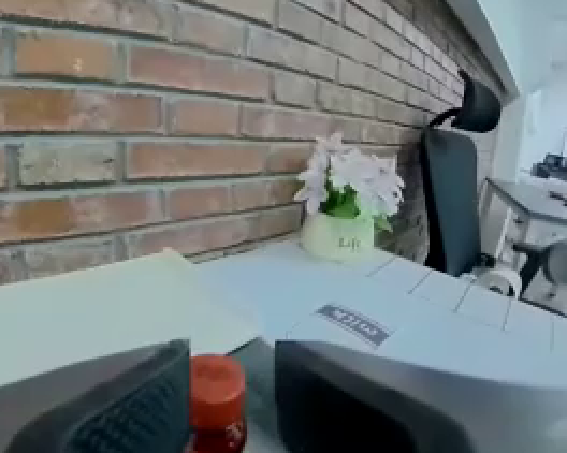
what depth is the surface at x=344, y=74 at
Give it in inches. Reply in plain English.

The depth of the surface at x=344, y=74 is 24 inches.

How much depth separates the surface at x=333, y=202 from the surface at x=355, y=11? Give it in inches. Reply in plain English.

How much farther the surface at x=355, y=11 is than the surface at x=333, y=202 from the camera: 4 inches.

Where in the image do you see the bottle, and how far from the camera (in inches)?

x=209, y=430, 5 inches

